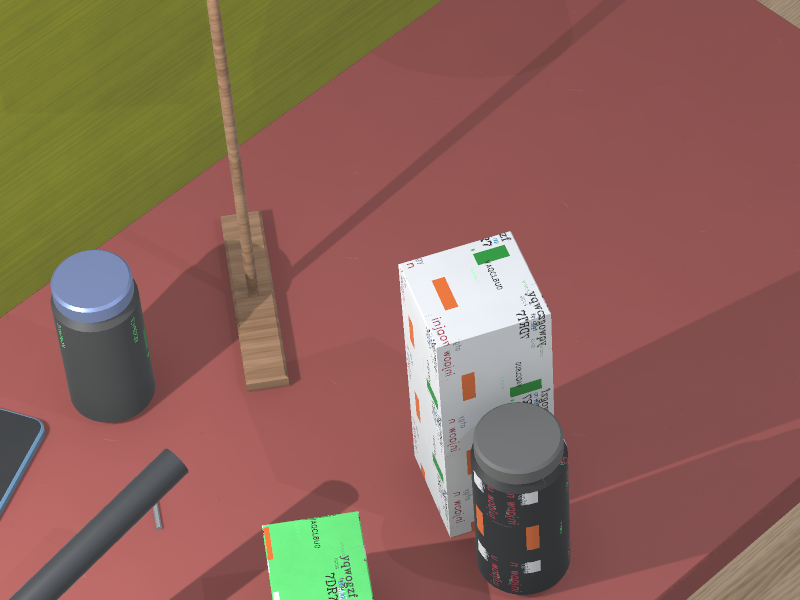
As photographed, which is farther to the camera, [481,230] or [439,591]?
[481,230]

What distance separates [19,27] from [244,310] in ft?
1.09

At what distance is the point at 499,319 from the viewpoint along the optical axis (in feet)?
6.89

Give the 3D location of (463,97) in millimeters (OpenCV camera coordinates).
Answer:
(48, -153, 2507)

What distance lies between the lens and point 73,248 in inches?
108.40

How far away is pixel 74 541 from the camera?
2.13 meters

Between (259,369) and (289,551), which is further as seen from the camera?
(259,369)

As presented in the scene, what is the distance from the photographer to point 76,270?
2.25 m

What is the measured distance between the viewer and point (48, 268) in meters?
2.74

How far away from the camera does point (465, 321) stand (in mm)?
2100

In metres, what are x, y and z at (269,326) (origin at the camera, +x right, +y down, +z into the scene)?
(-0.093, 0.019, 2.359)

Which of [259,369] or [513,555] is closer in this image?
[513,555]

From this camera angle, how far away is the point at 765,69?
2.51 metres

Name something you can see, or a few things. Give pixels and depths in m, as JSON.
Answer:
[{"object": "jar", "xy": [102, 336], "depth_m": 2.246}]

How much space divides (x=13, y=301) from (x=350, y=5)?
0.39 metres

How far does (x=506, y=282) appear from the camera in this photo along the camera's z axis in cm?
211.9

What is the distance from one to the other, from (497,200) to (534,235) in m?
0.04

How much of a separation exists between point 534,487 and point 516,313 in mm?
113
